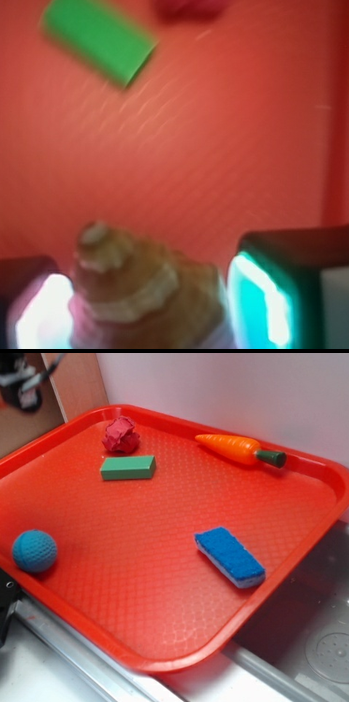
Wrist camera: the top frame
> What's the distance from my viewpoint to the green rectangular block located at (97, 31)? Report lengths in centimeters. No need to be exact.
I'd say 16 cm.
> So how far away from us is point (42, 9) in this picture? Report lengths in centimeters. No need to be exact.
It's 17 cm away.
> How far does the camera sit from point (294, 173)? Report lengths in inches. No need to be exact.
8 in.
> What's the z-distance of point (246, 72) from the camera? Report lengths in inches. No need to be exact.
Maybe 8 in.
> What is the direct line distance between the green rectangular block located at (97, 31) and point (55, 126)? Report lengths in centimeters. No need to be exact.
6 cm
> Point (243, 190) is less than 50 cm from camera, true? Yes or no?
Yes.
